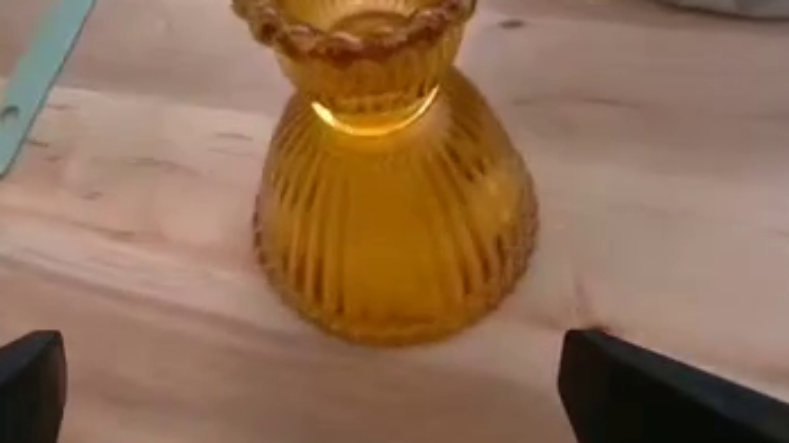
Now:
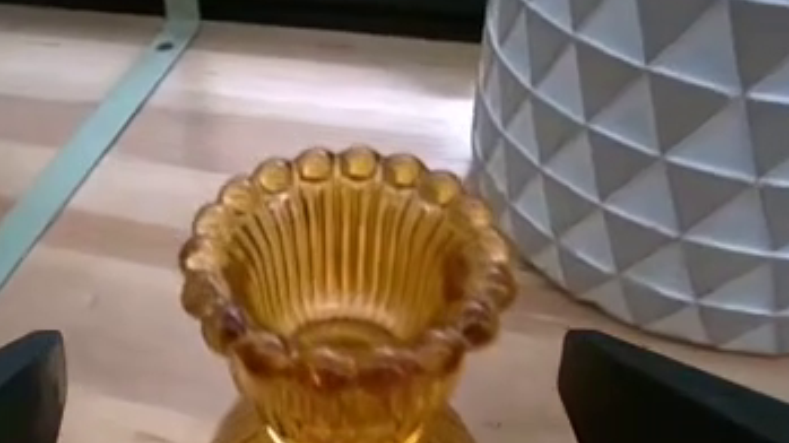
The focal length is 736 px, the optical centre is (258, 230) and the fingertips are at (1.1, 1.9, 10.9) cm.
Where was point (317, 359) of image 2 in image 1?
[334, 40]
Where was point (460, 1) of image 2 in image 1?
out of view
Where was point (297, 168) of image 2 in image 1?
out of view
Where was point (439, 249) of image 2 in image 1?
out of view
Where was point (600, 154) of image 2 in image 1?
out of view
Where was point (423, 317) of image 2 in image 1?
[427, 4]
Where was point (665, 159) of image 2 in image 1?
out of view
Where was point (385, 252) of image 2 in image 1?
out of view
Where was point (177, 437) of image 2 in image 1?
[251, 133]
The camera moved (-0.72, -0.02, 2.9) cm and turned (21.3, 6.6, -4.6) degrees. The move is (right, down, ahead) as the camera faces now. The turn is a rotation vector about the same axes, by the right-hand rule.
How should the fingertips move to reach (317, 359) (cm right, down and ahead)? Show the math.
Match in image 1: (334, 40)
Lens distortion: small
Without the rotation = (334, 40) rotated by (-21.3, -6.6, 4.6) degrees = (251, 321)
Shift in x = 251 - 317 = -66 px
Pixels from centre = 251 - 258 = -7 px
Depth = (focal length × move right - pixels from centre × move ahead) / shift = (736 × (-0.72) - (-7) × 2.9) / (-66) = (-529.92 - (-20.3)) / (-66) = -509.62 / (-66) = 7.7 cm
Right of the camera = (x - centre x) × depth / focal length = (317 - 258) × 7.7 / 736 = 0.6 cm
Down from the camera = (y - centre y) × depth / focal length = (359 - 230) × 7.7 / 736 = 1.3 cm
Offset = (right, down, depth) - fingertips = (0.6, 1.3, 7.7) - (1.1, 1.9, 10.9) = (-0.5, -0.6, -3.2) cm
If I closed now, would that point be between the fingertips? maybe
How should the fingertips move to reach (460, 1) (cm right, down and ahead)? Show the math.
Match in image 1: out of view, so can't triangulate
Depth by eye ≈ 27.4 cm
Right of the camera = (x - centre x) × depth / focal length = (460 - 258) × 27.4 / 736 = 7.5 cm
Down from the camera = (y - centre y) × depth / focal length = (1 - 230) × 27.4 / 736 = -8.5 cm
Offset = (right, down, depth) - fingertips = (7.5, -8.5, 27.4) - (1.1, 1.9, 10.9) = (6.4, -10.4, 16.5) cm
If I closed now, would that point be between the fingertips? no
